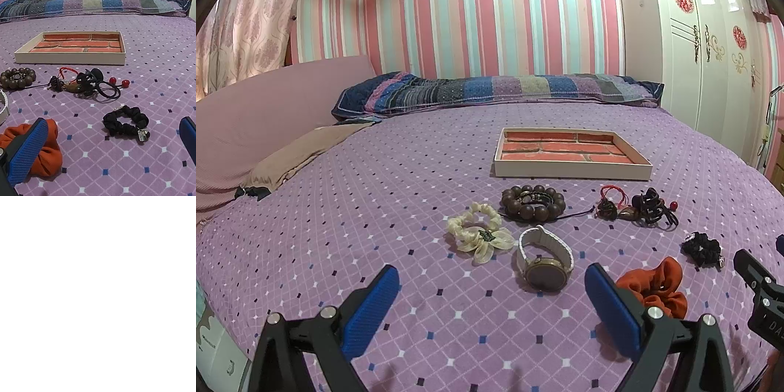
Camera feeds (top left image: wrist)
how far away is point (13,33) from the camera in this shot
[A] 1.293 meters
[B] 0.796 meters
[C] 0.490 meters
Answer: B
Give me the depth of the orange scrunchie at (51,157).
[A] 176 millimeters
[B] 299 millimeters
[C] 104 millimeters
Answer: A
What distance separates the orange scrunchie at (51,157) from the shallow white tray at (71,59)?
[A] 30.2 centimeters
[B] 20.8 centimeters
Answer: A
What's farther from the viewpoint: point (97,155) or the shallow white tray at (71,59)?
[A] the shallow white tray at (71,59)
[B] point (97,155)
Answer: A
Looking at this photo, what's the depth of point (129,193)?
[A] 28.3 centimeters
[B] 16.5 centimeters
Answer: B
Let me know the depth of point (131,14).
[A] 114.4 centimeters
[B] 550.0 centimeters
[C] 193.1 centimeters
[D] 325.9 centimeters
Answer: A
